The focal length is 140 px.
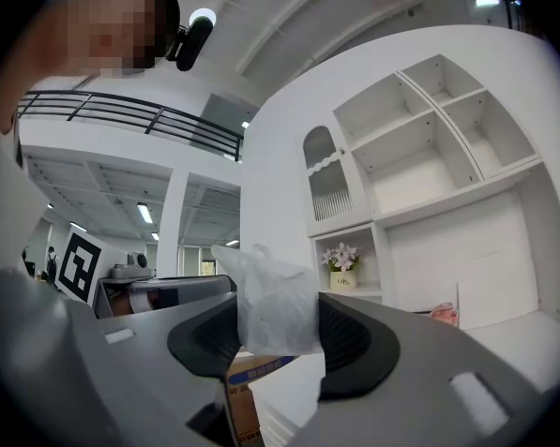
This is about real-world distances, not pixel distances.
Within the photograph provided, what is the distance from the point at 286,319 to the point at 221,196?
2.755 meters

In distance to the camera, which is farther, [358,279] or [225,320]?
[358,279]

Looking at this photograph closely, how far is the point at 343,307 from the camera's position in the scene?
0.257 feet

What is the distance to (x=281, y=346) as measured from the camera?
0.290 feet

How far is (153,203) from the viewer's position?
2402mm

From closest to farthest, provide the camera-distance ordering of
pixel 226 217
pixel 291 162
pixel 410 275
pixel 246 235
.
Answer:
pixel 410 275 → pixel 291 162 → pixel 246 235 → pixel 226 217

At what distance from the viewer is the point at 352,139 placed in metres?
0.667

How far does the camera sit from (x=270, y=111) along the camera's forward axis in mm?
1736

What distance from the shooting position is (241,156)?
7.764ft

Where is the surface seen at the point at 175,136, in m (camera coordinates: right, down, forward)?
(-1.704, -1.408, 1.789)

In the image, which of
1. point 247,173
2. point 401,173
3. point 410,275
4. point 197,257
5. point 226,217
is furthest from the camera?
point 197,257

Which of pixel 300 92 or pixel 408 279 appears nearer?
pixel 408 279

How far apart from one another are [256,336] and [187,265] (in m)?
6.989

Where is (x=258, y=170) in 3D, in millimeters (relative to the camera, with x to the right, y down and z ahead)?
(-270, -663, 1685)

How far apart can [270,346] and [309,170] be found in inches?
28.57

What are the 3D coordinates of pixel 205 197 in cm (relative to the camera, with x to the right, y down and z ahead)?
(-140.1, -49.1, 248.9)

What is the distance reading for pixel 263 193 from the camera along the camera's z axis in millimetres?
1517

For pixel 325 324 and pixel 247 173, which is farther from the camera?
pixel 247 173

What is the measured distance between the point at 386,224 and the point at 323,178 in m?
0.348

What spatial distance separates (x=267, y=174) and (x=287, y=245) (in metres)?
0.830

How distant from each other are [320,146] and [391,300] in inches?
30.58

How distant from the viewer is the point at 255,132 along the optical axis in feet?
6.599

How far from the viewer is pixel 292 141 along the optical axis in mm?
1236
